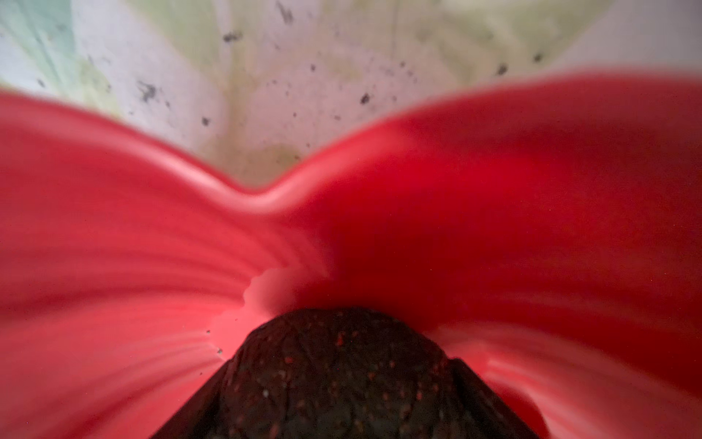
Of the pair pixel (332, 394) and pixel (358, 300), the one farther out is pixel (358, 300).
Measured point to point, pixel (566, 391) and pixel (122, 93) are 6.8 inches apart.
Of pixel (74, 386) and pixel (90, 89), the camera is farther from pixel (74, 386).
The distance from the camera to pixel (566, 391) is 3.5 inches.
Pixel (122, 93) lies at roughly 2.8 inches from the camera.
